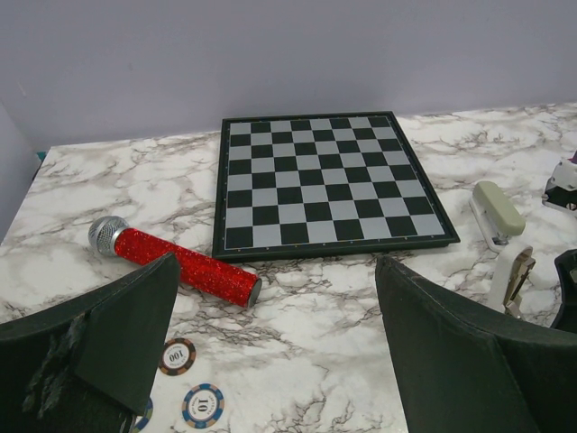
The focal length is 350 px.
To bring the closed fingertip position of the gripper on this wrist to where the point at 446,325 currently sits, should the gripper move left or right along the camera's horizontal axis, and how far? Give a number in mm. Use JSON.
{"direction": "right", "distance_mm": 43}

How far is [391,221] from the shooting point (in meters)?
0.473

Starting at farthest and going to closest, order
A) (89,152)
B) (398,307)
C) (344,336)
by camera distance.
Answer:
(89,152) > (344,336) > (398,307)

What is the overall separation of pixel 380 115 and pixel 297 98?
0.512ft

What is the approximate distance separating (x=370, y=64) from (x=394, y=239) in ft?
1.109

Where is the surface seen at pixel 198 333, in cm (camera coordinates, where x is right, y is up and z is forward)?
(-10.2, -12.4, 38.9)

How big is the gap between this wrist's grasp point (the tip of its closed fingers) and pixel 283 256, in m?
0.299

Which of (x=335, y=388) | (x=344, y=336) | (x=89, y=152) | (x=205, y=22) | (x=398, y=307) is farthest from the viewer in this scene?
(x=89, y=152)

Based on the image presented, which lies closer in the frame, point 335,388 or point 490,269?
point 335,388

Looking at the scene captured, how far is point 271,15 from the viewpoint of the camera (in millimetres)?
538

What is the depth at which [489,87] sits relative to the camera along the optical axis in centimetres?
67.8

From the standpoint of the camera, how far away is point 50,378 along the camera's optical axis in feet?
0.232

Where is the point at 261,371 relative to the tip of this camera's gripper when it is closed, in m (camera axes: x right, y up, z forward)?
(-0.024, -0.136, 0.213)

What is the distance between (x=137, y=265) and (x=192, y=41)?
1.162ft

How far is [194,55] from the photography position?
56.3 centimetres

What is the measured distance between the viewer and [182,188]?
55.1cm

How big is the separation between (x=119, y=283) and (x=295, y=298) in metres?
0.323

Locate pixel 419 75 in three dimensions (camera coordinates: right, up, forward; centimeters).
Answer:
(23.5, 26.5, 64.1)

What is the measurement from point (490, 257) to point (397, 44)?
383mm

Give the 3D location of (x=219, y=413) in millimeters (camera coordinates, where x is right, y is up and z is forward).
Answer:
(-68, -184, 334)

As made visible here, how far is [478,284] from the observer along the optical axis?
0.430 metres

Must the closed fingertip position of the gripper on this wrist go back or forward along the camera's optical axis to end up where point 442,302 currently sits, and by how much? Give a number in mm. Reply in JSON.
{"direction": "back", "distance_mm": 56}

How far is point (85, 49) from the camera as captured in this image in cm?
53.4

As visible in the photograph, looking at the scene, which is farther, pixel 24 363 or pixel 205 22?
pixel 205 22

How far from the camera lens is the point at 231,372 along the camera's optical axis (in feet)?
1.185

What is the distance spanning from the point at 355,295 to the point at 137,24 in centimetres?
49.9

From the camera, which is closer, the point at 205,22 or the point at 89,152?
the point at 205,22
